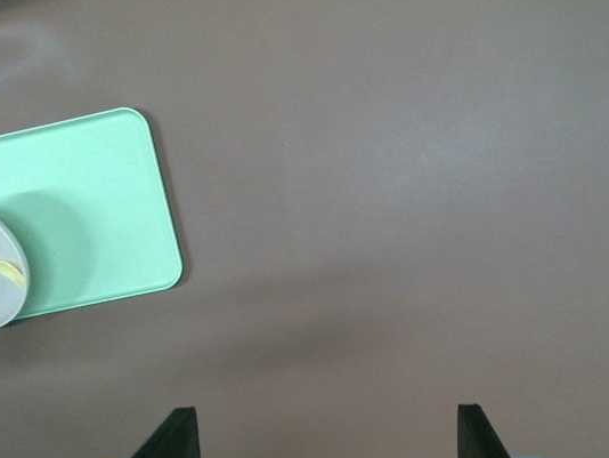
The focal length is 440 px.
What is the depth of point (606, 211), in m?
0.613
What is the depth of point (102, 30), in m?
0.619
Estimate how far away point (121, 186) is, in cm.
63.9
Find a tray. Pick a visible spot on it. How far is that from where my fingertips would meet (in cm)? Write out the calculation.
Where the fingertips would meet: at (328, 411), depth ≈ 16.4 cm
Tray: at (76, 189), depth ≈ 64.2 cm
Forward = object depth − fingertip depth = 64.2 − 16.4 = 47.8 cm
Right of the fingertips ≈ -40.1 cm
Down from the fingertips ≈ -15.0 cm
Straight-line distance = √(forward² + right² + down²) = √(47.8² + (-40.1)² + (-15.0)²) = 64.2 cm
